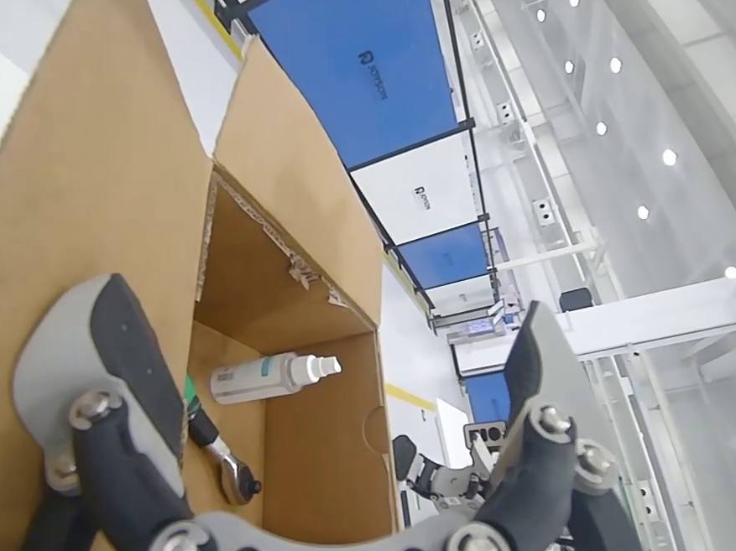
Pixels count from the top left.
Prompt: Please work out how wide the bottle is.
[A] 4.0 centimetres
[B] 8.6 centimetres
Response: A

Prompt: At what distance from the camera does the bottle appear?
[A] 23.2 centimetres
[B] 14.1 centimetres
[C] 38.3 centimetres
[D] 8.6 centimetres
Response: C

